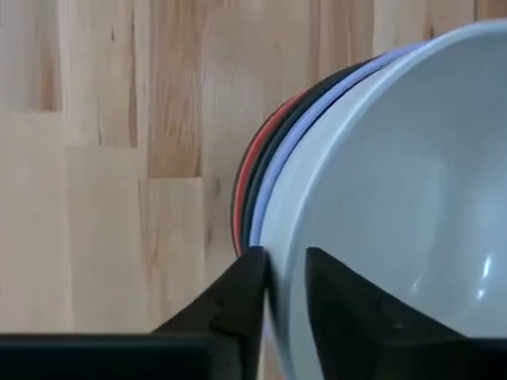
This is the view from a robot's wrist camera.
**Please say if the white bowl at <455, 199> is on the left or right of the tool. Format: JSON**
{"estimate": "right"}

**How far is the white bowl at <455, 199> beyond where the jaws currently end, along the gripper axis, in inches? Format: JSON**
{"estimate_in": 2.4}

